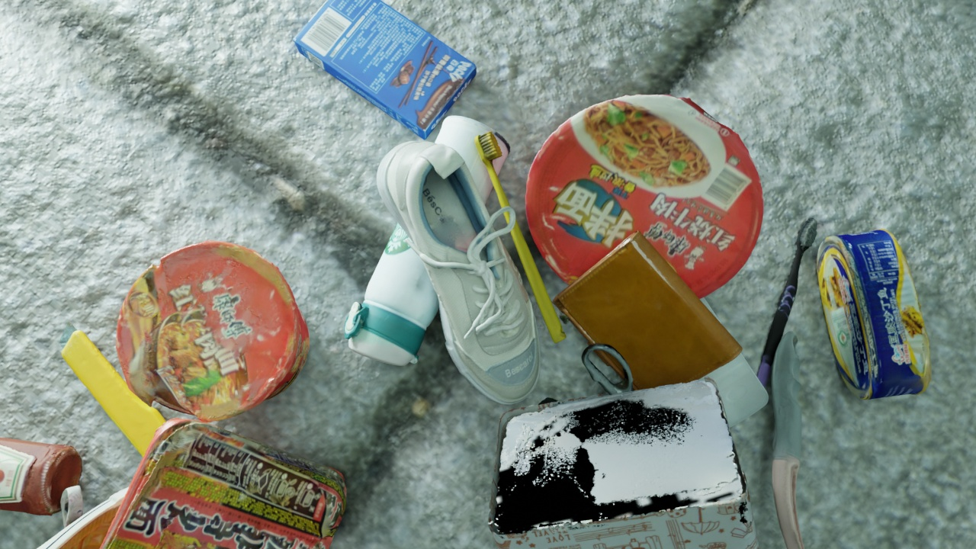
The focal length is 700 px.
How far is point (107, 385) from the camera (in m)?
0.607
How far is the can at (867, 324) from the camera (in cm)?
61.6
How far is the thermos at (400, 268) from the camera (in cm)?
61.9
